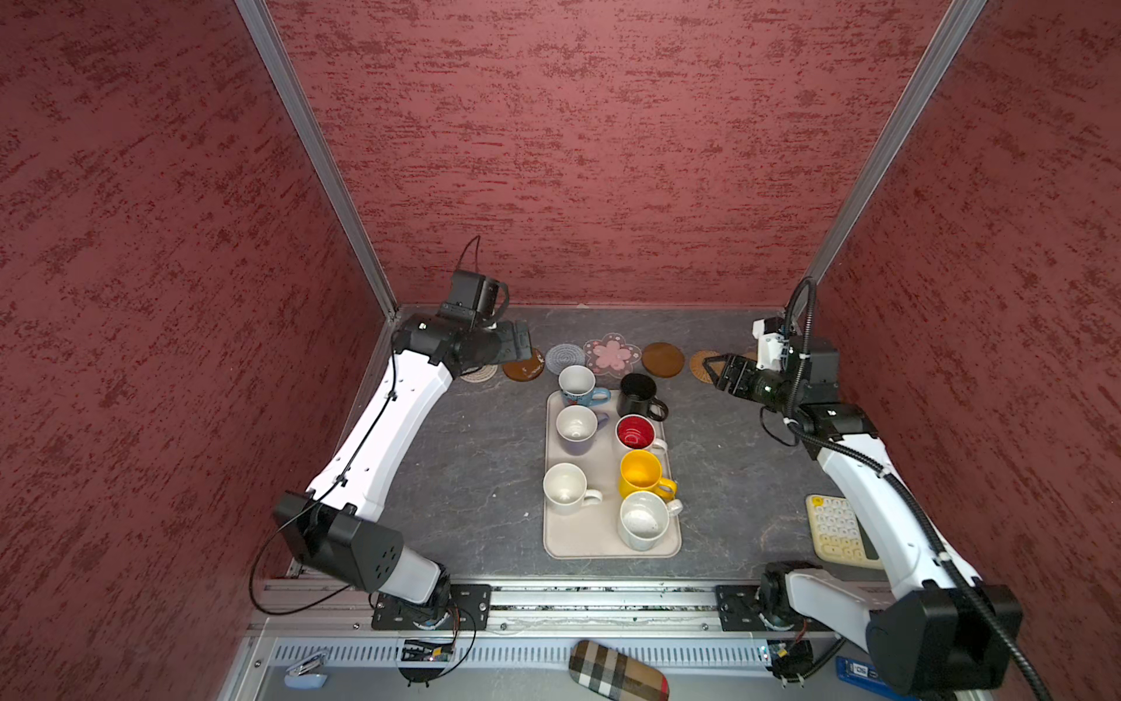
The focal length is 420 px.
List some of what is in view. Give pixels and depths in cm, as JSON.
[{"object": "grey round coaster", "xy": [559, 356], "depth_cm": 111.6}, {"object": "brown wooden coaster", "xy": [663, 360], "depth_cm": 111.5}, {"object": "beige serving tray", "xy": [610, 498], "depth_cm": 88.2}, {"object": "plaid glasses case", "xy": [596, 665], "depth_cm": 67.7}, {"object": "pink flower coaster", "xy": [611, 356], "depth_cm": 112.7}, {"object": "yellow mug", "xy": [640, 471], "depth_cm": 89.7}]
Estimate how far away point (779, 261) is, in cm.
114.4
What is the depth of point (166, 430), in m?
0.59
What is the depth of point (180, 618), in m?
0.61
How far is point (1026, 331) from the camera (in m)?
0.63
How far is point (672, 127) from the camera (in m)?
0.86
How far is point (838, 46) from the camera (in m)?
0.76
